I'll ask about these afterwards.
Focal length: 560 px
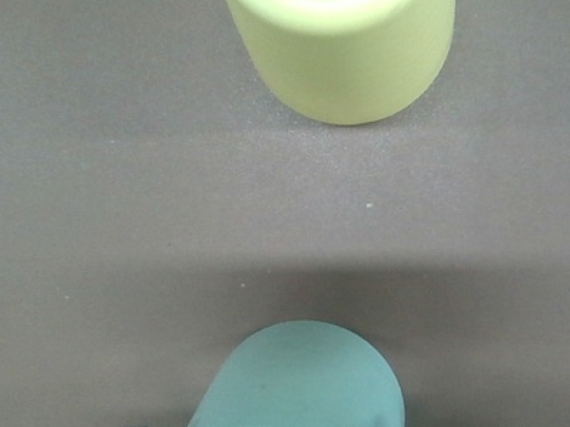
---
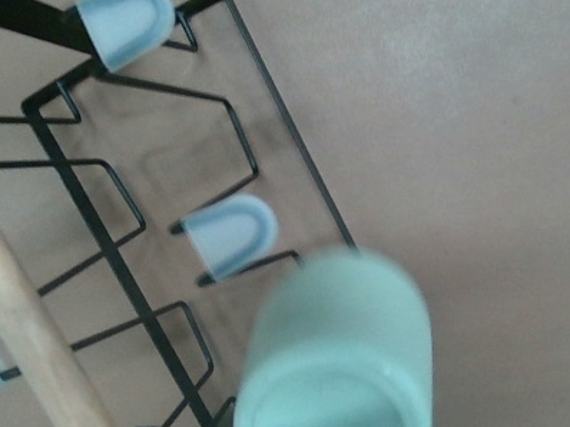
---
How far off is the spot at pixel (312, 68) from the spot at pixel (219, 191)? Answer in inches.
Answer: ~3.4 in
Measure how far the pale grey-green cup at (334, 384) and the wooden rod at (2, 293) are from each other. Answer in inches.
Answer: ~3.7 in
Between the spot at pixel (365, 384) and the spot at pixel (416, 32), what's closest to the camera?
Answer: the spot at pixel (365, 384)
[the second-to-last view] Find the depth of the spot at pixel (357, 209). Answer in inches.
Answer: ~8.0 in
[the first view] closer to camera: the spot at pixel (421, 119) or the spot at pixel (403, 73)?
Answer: the spot at pixel (403, 73)
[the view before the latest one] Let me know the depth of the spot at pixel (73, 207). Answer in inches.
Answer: ~8.8 in
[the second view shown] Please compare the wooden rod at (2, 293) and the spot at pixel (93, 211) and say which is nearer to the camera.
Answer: the wooden rod at (2, 293)
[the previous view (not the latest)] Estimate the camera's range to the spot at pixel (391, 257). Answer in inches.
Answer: ~8.0 in
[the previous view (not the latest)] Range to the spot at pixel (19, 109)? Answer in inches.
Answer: ~8.9 in
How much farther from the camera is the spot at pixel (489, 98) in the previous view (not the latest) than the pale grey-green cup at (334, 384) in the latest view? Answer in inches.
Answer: 1.3 in
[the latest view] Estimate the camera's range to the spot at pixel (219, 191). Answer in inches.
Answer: ~12.7 in
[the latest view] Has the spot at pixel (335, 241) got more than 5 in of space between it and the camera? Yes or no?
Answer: yes
